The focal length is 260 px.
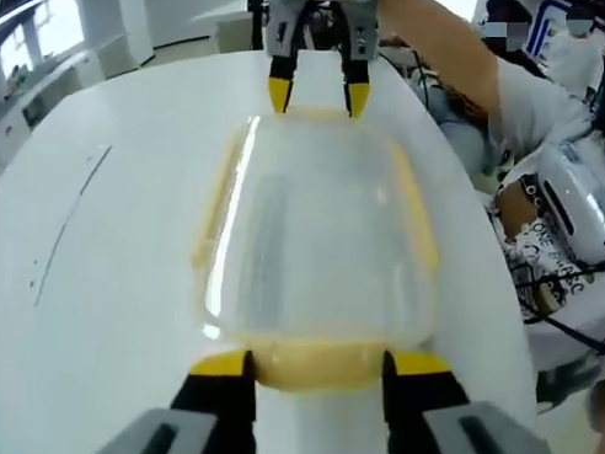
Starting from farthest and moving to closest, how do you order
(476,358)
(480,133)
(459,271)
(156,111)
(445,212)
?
(480,133)
(156,111)
(445,212)
(459,271)
(476,358)

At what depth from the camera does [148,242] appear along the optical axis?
9.21 inches

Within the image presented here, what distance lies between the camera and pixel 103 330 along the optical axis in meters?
0.177

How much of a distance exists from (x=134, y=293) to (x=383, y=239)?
0.243m

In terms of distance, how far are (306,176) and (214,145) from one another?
0.459 feet

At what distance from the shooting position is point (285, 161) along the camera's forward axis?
0.299 m

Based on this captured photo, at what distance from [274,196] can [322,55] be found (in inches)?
20.36

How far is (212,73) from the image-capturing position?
0.498m

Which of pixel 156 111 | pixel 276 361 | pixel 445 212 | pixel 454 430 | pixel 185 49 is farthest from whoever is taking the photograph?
pixel 185 49

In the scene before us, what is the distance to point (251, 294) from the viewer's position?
203 millimetres

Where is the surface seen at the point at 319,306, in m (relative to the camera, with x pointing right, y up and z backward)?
(0.012, -0.061, -0.192)

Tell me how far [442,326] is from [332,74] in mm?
511

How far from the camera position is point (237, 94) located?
420mm

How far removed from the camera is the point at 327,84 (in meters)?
0.447

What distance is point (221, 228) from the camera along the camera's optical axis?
0.243 meters

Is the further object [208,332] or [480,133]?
[480,133]

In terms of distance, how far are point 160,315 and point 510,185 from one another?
475 millimetres

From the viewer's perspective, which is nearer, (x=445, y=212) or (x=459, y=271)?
(x=459, y=271)

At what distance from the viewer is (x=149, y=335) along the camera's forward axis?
0.592 feet

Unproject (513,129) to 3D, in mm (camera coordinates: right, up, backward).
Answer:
(330, 156, -286)

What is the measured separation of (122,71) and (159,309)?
4.471 m

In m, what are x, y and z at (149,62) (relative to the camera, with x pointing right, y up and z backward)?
(-2.482, 2.631, -2.982)
